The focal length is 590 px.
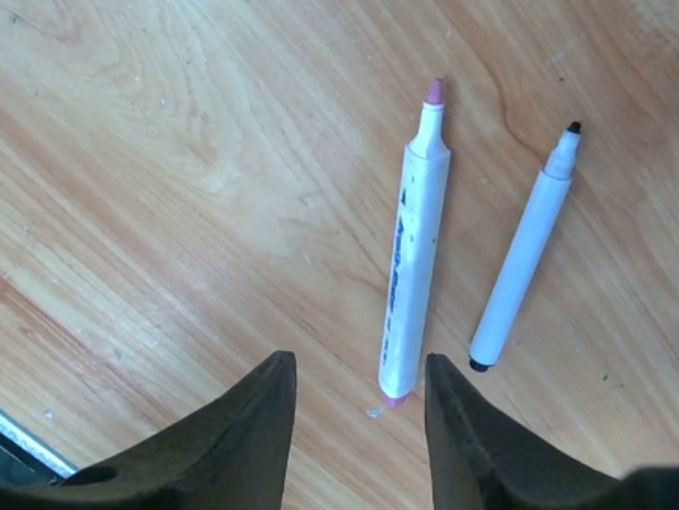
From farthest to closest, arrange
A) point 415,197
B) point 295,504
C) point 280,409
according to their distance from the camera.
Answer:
point 295,504 → point 415,197 → point 280,409

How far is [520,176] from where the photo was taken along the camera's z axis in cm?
16.5

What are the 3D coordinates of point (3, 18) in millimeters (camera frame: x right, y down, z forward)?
(-95, -67, 177)

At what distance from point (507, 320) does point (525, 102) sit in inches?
2.58

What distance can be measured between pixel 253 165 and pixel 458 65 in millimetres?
67

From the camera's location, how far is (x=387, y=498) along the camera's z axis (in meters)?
0.245

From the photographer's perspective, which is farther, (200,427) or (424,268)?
(424,268)

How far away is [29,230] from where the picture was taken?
0.703ft

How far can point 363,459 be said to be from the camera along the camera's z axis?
23.6cm

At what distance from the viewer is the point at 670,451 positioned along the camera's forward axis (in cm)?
20.1

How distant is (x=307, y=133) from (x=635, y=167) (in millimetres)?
92

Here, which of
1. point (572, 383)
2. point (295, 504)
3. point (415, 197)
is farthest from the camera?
point (295, 504)

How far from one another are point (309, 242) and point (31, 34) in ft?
0.325

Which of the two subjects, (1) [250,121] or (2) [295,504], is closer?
(1) [250,121]

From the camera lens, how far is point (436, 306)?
0.193m

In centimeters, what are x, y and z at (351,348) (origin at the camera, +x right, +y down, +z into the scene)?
(0.5, 3.4, 20.9)

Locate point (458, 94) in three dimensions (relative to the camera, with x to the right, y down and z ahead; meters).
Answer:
(0.032, -0.043, 0.159)

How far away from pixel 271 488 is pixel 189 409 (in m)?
0.136

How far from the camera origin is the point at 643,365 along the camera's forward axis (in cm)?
18.6

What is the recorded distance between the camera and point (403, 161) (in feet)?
0.562

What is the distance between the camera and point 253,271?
202 mm

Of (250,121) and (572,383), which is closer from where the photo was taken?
(250,121)

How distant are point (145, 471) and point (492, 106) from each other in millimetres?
125
